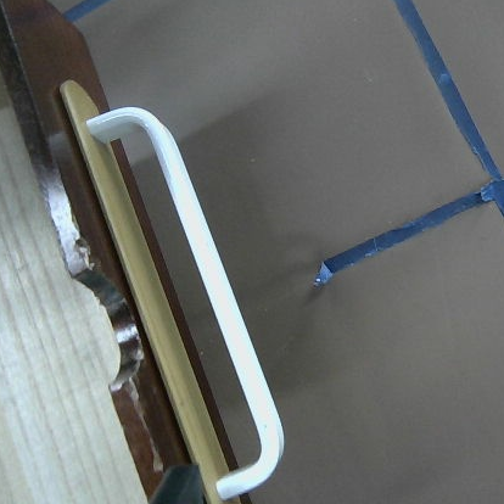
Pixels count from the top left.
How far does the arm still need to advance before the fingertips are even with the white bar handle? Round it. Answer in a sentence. For the fingertips to be even with the white bar handle, the arm must advance 0.09 meters.
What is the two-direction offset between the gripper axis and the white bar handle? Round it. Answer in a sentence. The horizontal and vertical correction to target the white bar handle is 0.10 meters left and 0.11 meters up.
